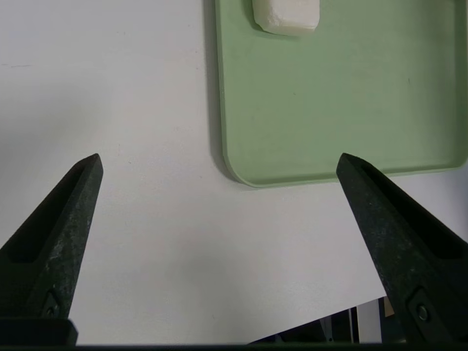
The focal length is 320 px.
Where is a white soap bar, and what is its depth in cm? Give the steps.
Location: (287, 17)
Edge pixels: (254, 18), (319, 18)
Size in the image = 319 - 254 = 65 px
True size ~ 5.9 cm
Distance from the camera = focal length * true size / size in the image = 320 * 5.9 / 65 = 29.0 cm
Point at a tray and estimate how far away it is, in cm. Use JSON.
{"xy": [352, 89], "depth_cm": 33.5}
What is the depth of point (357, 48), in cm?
33.7
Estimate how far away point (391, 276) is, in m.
0.09
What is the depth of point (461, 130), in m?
0.42
